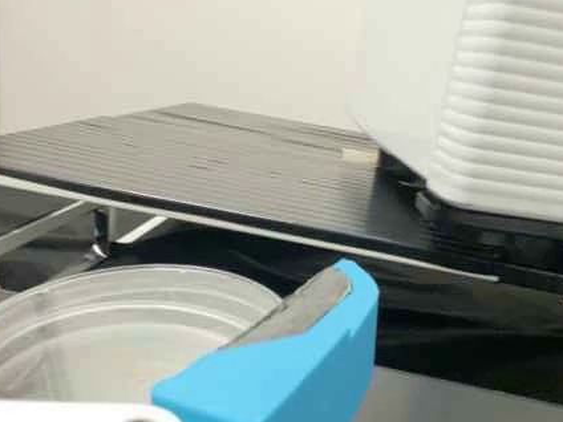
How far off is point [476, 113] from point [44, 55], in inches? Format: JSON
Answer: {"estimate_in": 38.1}
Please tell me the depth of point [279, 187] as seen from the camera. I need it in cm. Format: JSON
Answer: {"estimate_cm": 48.5}
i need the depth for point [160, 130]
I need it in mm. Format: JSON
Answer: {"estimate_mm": 677}
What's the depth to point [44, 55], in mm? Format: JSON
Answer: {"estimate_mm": 1084}
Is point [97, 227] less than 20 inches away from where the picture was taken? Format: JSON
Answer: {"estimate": false}
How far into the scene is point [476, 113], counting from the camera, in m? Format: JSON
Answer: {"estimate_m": 0.291}
